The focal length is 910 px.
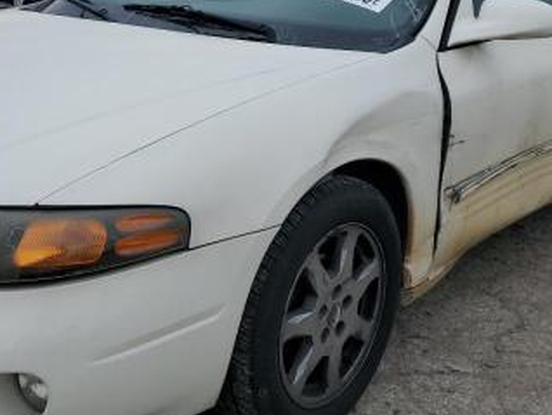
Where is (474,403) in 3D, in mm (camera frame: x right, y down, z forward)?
(577, 574, 2791)

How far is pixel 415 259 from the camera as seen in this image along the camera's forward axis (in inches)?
110

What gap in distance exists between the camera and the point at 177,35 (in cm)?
274

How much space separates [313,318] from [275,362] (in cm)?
20

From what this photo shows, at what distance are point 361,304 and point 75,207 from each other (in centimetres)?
105

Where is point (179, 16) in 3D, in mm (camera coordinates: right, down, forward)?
(-310, -617, 2907)

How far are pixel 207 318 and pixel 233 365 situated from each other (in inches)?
8.4

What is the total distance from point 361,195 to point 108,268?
808 mm

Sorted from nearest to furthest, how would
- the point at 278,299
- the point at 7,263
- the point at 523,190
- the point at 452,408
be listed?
1. the point at 7,263
2. the point at 278,299
3. the point at 452,408
4. the point at 523,190

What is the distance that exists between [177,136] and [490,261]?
2.16 meters

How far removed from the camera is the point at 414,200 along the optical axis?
8.81ft

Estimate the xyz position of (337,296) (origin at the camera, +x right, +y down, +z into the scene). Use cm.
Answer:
(16, 23, 248)

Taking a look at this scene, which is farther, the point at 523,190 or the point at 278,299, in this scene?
the point at 523,190

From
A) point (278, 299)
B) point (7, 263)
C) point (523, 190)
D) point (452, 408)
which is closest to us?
point (7, 263)

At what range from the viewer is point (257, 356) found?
7.14ft

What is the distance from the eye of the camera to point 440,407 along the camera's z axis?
9.05ft

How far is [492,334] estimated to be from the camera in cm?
324

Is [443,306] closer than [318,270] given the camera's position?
No

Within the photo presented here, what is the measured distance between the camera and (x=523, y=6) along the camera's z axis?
280 cm

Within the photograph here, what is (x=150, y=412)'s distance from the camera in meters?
2.03

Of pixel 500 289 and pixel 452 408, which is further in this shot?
pixel 500 289

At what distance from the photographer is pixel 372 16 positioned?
2780 millimetres

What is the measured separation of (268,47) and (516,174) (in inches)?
43.0
